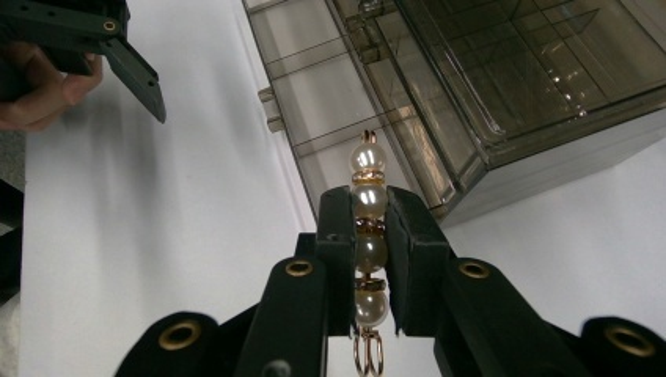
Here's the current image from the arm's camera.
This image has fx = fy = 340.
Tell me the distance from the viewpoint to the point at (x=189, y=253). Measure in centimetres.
23.1 centimetres.
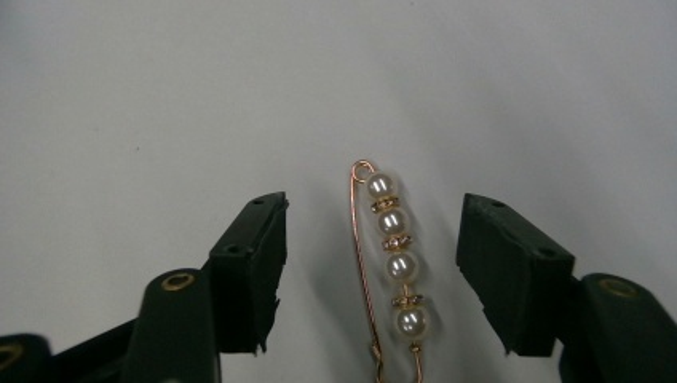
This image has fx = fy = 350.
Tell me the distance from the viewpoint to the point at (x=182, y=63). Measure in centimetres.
15.1 centimetres.
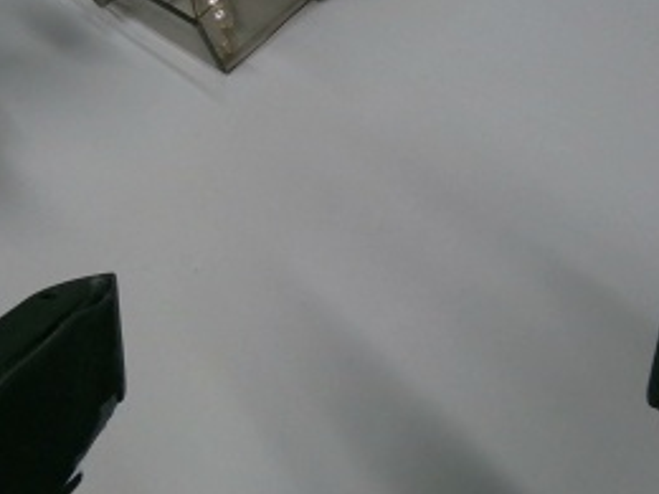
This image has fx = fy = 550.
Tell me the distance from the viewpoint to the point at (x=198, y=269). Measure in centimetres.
20.9 centimetres.
